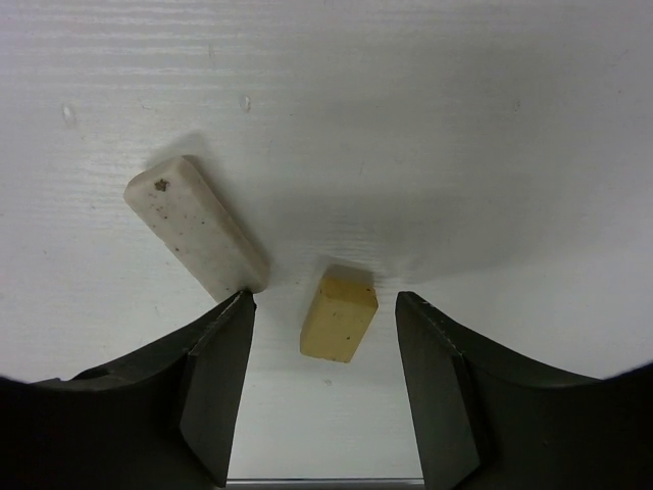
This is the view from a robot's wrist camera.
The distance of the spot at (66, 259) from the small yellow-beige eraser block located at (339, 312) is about 101 mm.
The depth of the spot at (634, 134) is 124 mm.
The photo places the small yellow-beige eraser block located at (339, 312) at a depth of 148 mm.
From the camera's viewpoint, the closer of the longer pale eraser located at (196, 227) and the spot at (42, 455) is the spot at (42, 455).
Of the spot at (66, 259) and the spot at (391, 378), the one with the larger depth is the spot at (391, 378).
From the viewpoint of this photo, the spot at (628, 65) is 112 mm away.
